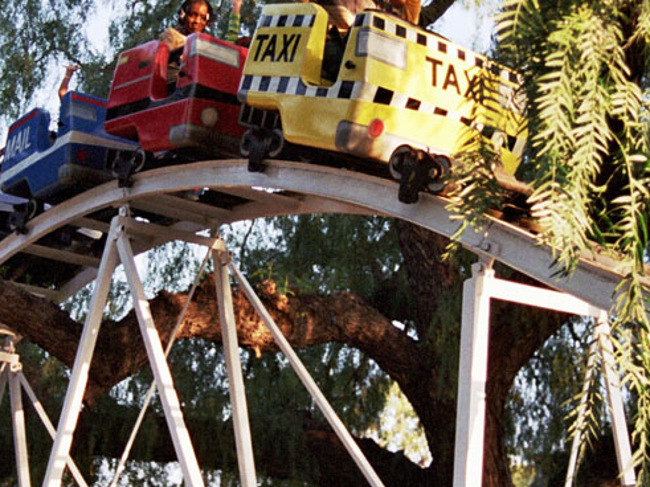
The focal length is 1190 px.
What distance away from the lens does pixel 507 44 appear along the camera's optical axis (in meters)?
3.55

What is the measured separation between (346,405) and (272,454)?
1141mm

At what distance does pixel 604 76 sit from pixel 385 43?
2681mm

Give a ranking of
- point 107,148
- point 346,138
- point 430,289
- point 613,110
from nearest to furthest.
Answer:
point 613,110, point 346,138, point 107,148, point 430,289

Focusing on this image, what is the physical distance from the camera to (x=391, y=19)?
20.4 feet

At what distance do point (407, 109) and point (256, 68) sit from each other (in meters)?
0.96

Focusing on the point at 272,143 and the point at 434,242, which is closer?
the point at 272,143

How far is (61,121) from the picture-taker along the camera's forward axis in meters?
8.80

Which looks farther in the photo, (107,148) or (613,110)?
(107,148)

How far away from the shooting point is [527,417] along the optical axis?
453 inches

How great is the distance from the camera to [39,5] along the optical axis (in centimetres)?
1169

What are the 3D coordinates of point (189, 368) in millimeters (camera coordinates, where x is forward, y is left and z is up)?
(11521, 1317, -1221)

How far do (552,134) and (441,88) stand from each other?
9.62 feet

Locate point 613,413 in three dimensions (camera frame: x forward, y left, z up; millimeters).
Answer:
(5932, -1418, -839)

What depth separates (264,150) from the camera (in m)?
6.82

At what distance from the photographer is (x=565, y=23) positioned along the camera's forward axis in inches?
136

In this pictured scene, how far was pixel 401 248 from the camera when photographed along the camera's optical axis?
10838 millimetres

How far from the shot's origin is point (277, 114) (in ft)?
22.6

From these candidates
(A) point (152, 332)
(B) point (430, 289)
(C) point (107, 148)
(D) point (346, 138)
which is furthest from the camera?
(B) point (430, 289)

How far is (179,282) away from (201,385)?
3.73 ft

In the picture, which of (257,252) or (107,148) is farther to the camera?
(257,252)

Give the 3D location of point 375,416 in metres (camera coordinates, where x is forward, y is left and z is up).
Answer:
(12.53, -0.53, -1.82)

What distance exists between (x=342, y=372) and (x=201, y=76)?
548 cm
